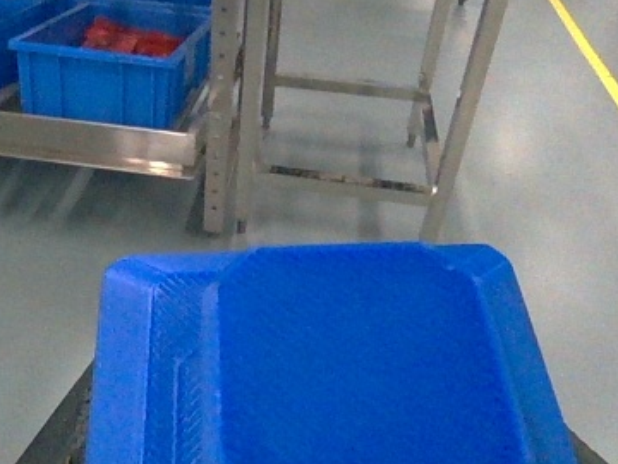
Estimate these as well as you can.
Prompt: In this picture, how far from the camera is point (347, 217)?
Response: 1895 millimeters.

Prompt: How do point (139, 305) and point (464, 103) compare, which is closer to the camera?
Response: Point (139, 305).

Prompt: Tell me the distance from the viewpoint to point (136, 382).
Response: 66 millimeters.

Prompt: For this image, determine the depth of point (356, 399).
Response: 63 millimeters.

